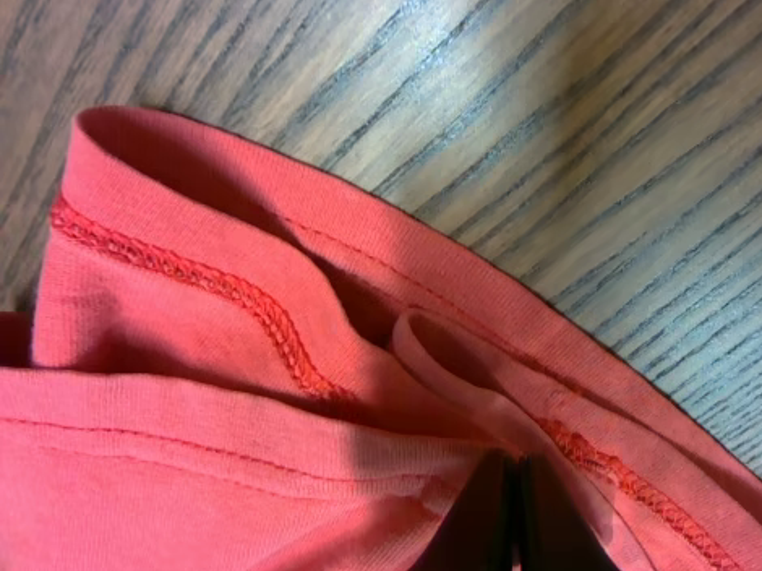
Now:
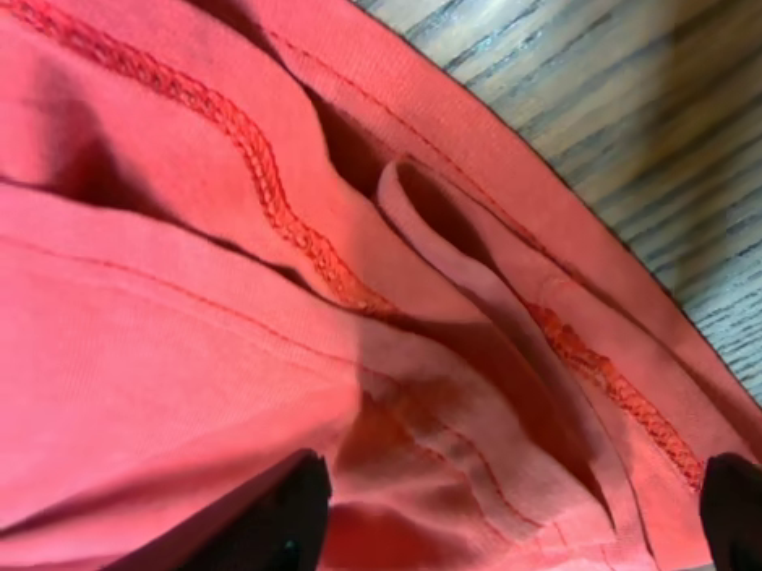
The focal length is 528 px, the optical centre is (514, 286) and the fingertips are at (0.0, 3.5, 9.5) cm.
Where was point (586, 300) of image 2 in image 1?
[588, 409]
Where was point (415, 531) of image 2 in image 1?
out of view
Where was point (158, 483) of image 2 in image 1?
out of view
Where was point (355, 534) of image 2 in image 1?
out of view
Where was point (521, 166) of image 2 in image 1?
[516, 301]
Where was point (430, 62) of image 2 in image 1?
[428, 227]
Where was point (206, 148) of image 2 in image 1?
[226, 322]
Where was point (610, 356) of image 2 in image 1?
[618, 454]
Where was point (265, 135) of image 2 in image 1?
[280, 304]
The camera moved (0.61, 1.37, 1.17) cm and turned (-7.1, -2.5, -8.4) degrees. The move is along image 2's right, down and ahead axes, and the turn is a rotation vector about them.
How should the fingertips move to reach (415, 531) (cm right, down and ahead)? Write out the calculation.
Same point in image 1: out of view, so can't triangulate
Depth: about 14.0 cm
Right of the camera = (x - centre x) * depth / focal length = (415 - 514) * 14.0 / 528 = -2.6 cm
Down from the camera = (y - centre y) * depth / focal length = (531 - 286) * 14.0 / 528 = 6.5 cm
Offset = (right, down, depth) - fingertips = (-2.6, 6.5, 14.0) - (0.0, 3.5, 9.5) = (-2.6, 3.0, 4.5) cm
Would the fingertips close on that exact spot? no
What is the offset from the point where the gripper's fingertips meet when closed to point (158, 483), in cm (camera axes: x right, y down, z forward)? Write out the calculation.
Same point in image 1: out of view, so can't triangulate
Depth: about 14.7 cm
Right of the camera = (x - centre x) * depth / focal length = (158 - 514) * 14.7 / 528 = -9.9 cm
Down from the camera = (y - centre y) * depth / focal length = (483 - 286) * 14.7 / 528 = 5.5 cm
Offset = (right, down, depth) - fingertips = (-9.9, 5.5, 14.7) - (0.0, 3.5, 9.5) = (-9.9, 2.0, 5.2) cm
Would the fingertips close on that exact spot? no
